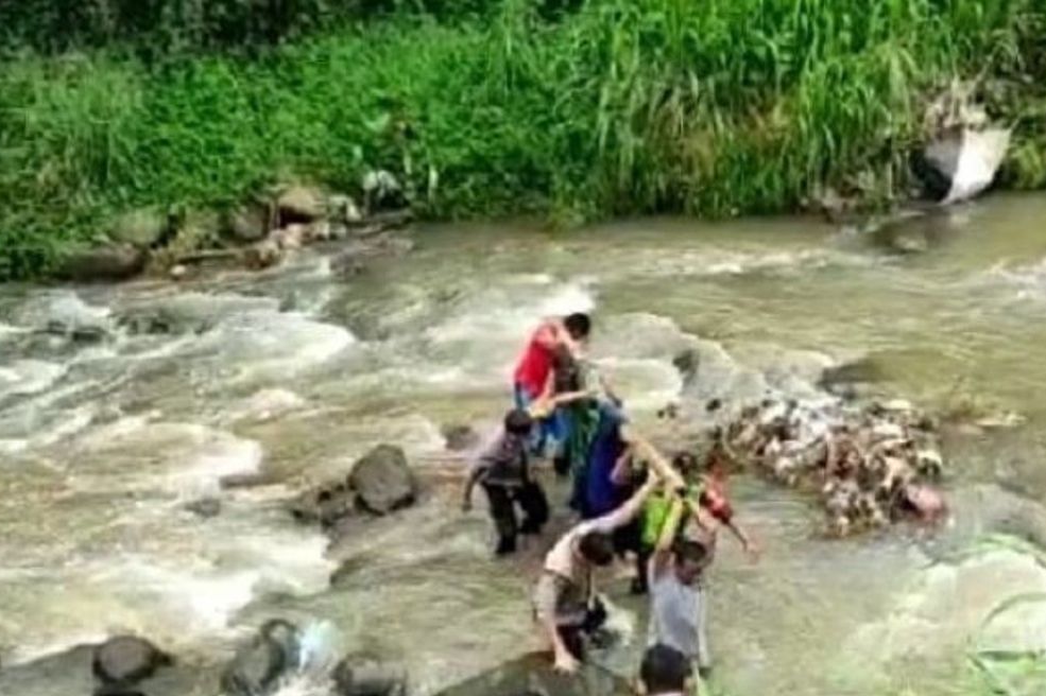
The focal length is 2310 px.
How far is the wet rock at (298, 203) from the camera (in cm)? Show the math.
Opposite edges: (275, 203), (328, 203)
Physical size ≈ 35.8 cm
Size in the image = 328 - 275 = 53 px
Depth = focal length · physical size / size in the image = 2310 · 35.8 / 53 = 1560.3 cm
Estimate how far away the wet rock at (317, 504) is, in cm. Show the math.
Opposite edges: (293, 517), (353, 493)
Physical size ≈ 29.9 cm
Size in the image = √((353 - 293)² + (517 - 493)²) = 65 px
Depth = focal length · physical size / size in the image = 2310 · 29.9 / 65 = 1062.6 cm
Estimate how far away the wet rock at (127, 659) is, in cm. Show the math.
Opposite edges: (91, 660), (172, 660)
Physical size ≈ 32.4 cm
Size in the image = 172 - 91 = 81 px
Depth = focal length · physical size / size in the image = 2310 · 32.4 / 81 = 924.0 cm
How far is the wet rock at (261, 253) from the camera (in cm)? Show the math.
Opposite edges: (244, 263), (282, 245)
Physical size ≈ 27.9 cm
Size in the image = √((282 - 244)² + (263 - 245)²) = 42 px
Depth = focal length · physical size / size in the image = 2310 · 27.9 / 42 = 1534.5 cm
